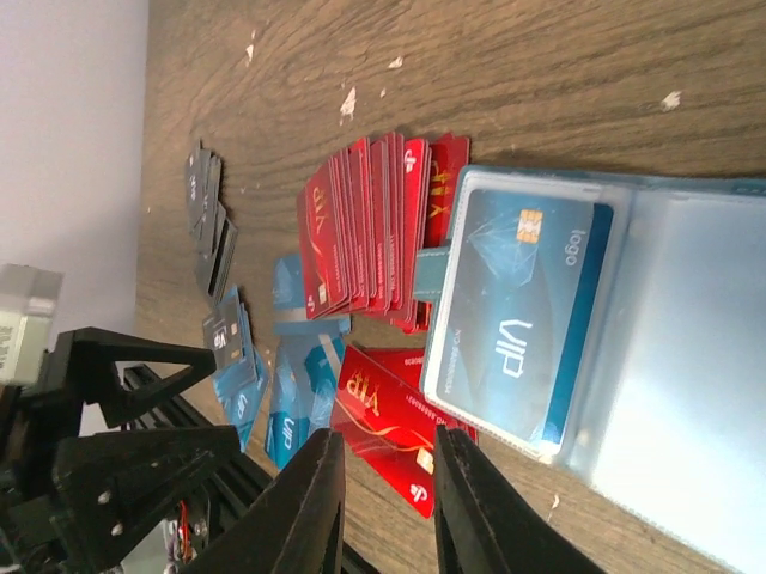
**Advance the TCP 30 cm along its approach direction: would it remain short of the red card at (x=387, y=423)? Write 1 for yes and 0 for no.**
0

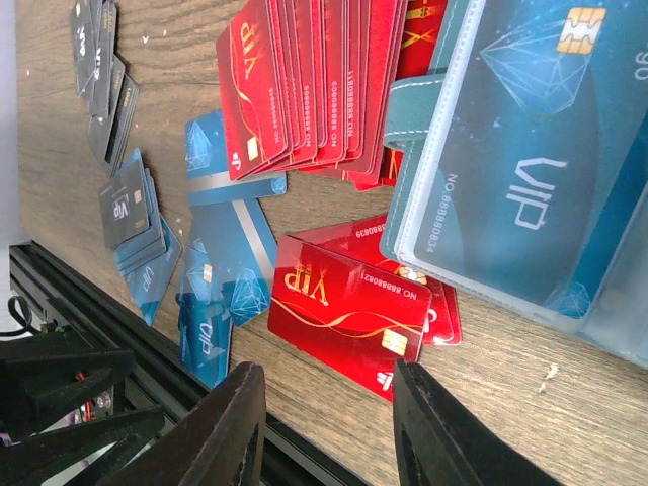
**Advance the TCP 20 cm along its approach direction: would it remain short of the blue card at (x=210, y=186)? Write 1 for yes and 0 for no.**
0

